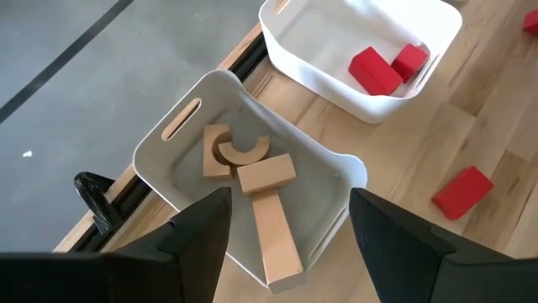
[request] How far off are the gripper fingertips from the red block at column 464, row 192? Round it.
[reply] Measured at the fingertips, my distance to the red block at column 464, row 192 is 11 in.
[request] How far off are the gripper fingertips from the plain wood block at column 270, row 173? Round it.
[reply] Measured at the fingertips, my distance to the plain wood block at column 270, row 173 is 8 in.
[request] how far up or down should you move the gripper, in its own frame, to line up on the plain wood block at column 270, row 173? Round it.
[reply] In gripper coordinates, the vertical correction needed to align with the plain wood block at column 270, row 173 is 3 in down.
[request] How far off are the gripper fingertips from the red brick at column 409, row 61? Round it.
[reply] Measured at the fingertips, my distance to the red brick at column 409, row 61 is 12 in.
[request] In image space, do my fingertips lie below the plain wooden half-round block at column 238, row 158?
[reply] Yes.
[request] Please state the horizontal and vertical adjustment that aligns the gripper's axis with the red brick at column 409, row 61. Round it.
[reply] The alignment correction needed for the red brick at column 409, row 61 in the end effector's frame is 6 in right and 2 in up.
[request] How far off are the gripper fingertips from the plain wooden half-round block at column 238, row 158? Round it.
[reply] Measured at the fingertips, my distance to the plain wooden half-round block at column 238, row 158 is 8 in.
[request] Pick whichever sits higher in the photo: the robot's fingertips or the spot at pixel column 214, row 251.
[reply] The robot's fingertips are higher in the photo.
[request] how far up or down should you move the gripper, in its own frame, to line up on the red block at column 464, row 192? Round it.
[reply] The TCP, moving up or down in the gripper frame to center on the red block at column 464, row 192, needs to go 3 in down.
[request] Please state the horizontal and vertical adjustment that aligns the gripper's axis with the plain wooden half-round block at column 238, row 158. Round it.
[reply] To line the gripper up with the plain wooden half-round block at column 238, row 158 in its own frame, it should move 2 in left and 2 in down.
